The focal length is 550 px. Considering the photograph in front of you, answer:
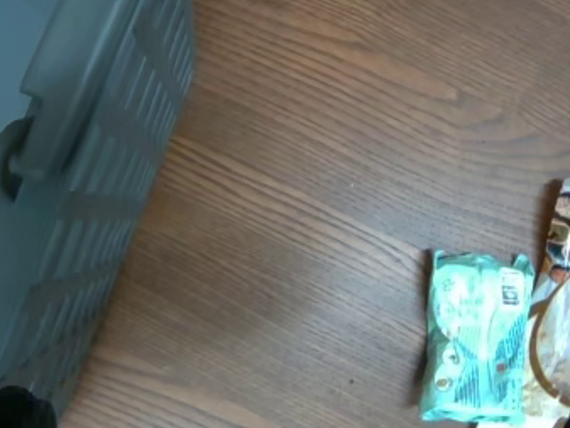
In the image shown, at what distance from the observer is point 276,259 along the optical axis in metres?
0.407

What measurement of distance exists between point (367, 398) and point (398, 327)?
0.188ft

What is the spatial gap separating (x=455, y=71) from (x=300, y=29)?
122 mm

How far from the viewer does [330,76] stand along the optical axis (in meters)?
0.413

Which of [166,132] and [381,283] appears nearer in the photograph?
[166,132]

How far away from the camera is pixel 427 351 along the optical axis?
1.290 ft

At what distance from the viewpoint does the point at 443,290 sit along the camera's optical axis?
0.384 metres

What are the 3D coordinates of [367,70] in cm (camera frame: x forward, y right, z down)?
(41.4, 6.2, -10.8)

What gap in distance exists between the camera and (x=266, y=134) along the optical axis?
0.411m

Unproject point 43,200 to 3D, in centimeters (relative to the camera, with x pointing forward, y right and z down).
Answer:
(16.3, -7.1, -0.4)

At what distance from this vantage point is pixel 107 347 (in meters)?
0.404

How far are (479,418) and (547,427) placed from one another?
0.051m

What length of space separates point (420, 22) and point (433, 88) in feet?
0.168

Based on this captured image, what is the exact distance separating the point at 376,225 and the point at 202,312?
144 mm

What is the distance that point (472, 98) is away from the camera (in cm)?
41.4

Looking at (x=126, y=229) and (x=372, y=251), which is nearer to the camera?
(x=126, y=229)

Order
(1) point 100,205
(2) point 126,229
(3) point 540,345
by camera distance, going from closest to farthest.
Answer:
(1) point 100,205, (2) point 126,229, (3) point 540,345

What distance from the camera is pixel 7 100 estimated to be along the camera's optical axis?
1.281 ft

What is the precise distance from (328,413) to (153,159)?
0.222 m

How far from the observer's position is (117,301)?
40.5 centimetres

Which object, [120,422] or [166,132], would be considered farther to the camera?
[120,422]

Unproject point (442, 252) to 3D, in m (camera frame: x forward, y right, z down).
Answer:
(0.394, 0.114, 0.028)

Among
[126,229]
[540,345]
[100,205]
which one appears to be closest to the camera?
[100,205]
